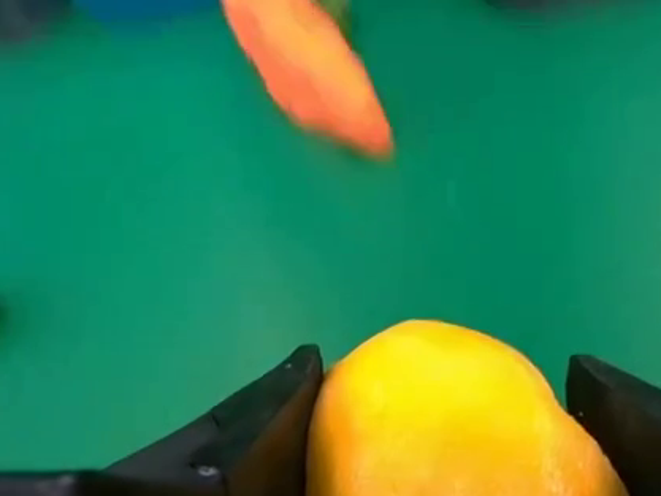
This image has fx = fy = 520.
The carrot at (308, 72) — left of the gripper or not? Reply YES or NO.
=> YES
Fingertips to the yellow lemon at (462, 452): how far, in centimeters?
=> The yellow lemon at (462, 452) sits 3.2 cm from the gripper's fingertips.
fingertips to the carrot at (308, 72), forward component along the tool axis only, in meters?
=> The carrot at (308, 72) lies ahead of the gripper tips, along the gripper axis, by 0.120 m.
